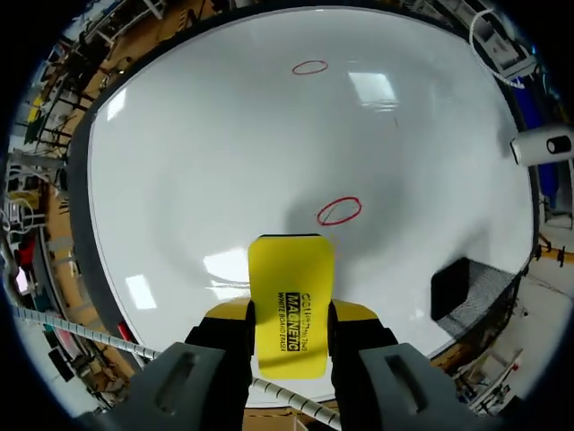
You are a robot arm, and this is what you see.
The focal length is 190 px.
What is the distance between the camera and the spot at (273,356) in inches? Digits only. 3.7
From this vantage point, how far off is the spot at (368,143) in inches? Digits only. 6.4
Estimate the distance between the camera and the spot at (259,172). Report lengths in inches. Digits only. 6.6
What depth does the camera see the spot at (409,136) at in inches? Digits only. 6.3
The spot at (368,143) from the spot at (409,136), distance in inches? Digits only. 2.1
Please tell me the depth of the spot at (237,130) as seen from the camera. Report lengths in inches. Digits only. 6.5
